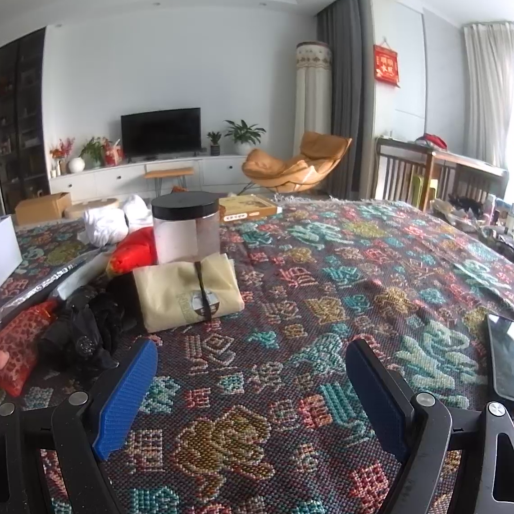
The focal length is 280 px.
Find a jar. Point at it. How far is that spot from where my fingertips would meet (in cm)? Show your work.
Where the fingertips would meet: pixel (251, 342), depth ≈ 12.9 cm
Jar: pixel (185, 219), depth ≈ 30.5 cm
Ahead = object depth - fingertip depth = 30.5 - 12.9 = 17.6 cm
Right of the fingertips ≈ -7.2 cm
Down from the fingertips ≈ -8.9 cm
Straight-line distance = sqrt(ahead^2 + right^2 + down^2) = sqrt(17.6^2 + (-7.2)^2 + (-8.9)^2) = 21.0 cm
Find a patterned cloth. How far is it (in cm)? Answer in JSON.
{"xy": [251, 448], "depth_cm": 17.5}
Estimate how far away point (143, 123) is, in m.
2.581
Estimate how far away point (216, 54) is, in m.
2.411
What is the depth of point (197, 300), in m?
0.298
